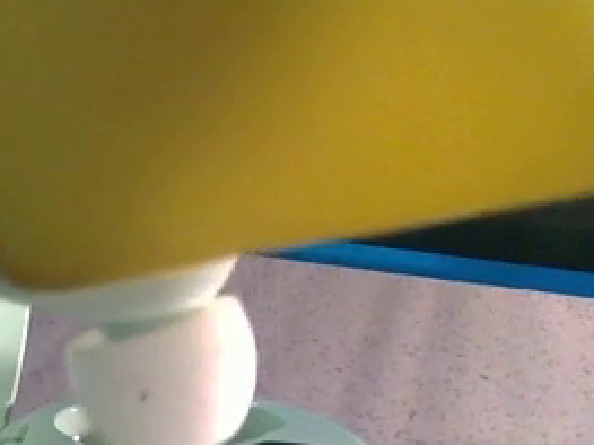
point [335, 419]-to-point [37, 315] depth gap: 91 mm.
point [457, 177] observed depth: 35 mm.
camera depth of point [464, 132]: 34 mm.
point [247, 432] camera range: 87 mm.
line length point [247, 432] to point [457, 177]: 57 mm.
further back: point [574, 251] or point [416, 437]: Point [574, 251].
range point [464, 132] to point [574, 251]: 659 mm.
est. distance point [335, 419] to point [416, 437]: 41 mm.
